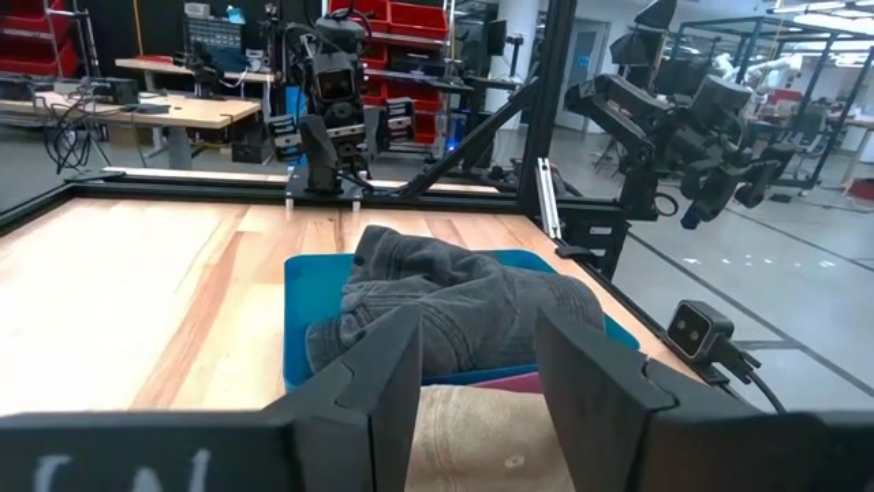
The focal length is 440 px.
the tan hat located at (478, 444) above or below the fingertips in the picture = below
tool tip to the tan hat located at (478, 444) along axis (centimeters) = 6.7
